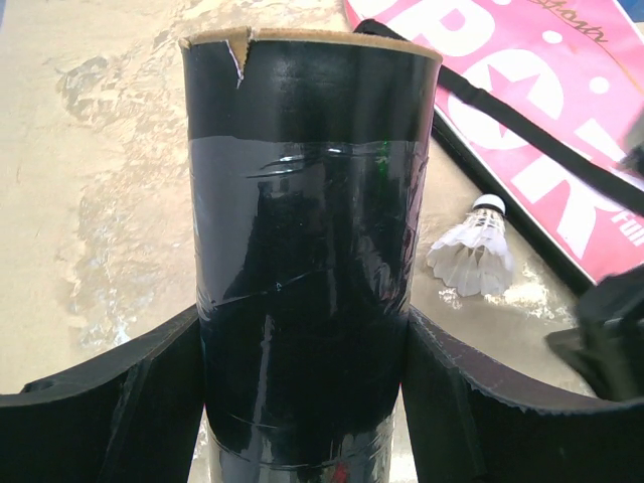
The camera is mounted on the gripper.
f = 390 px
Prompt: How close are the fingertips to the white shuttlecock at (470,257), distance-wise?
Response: About 18.2 centimetres straight-line.

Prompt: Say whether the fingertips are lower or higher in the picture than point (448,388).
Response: In the picture, the fingertips appear higher than point (448,388).

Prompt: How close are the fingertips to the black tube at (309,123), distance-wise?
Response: About 8.5 centimetres straight-line.

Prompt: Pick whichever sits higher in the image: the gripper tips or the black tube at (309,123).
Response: In the image, the black tube at (309,123) appears higher than the gripper tips.

